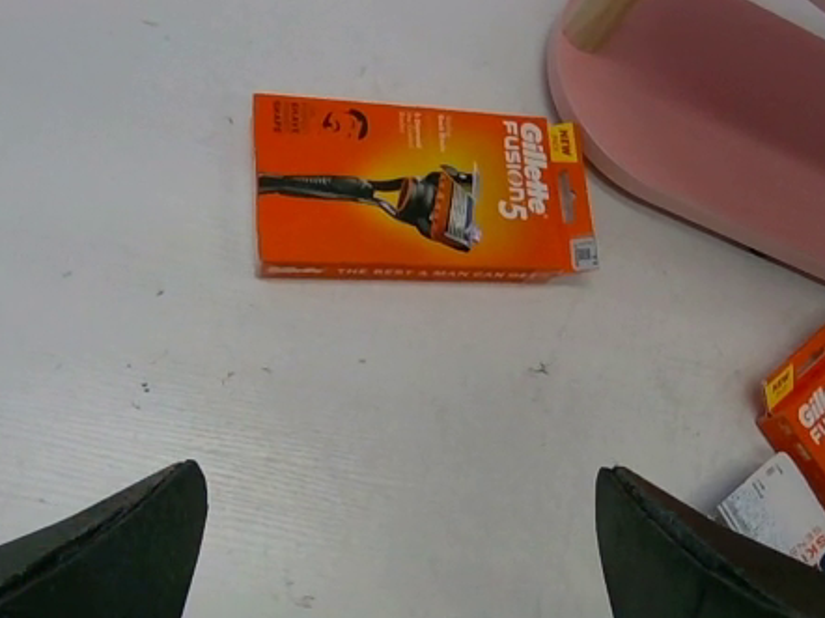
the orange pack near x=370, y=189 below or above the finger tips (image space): above
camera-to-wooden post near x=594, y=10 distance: 0.432 m
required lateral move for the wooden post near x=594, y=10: right
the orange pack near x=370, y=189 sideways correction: 0.030 m to the left
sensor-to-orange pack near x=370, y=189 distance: 0.404 m
